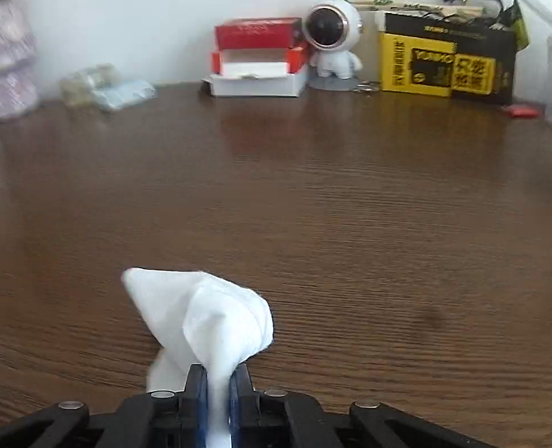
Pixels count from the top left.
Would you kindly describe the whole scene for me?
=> A gripper at the bottom of the view is holding a soft, crumpled piece of tissue or cloth above a mostly clear tabletop. Along the back, near a wall, there are some stacked boxes, a small astronaut-like figure and a box with printed lettering. A few blurry items sit toward the left.
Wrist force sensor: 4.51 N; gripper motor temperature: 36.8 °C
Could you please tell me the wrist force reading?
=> It is 4.51 N.
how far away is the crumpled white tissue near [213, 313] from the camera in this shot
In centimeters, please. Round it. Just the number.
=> 14
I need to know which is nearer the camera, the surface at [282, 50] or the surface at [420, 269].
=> surface at [420, 269]
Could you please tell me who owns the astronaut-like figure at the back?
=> Sorry, the photo can't show that.
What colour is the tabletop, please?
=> It is dark brown.
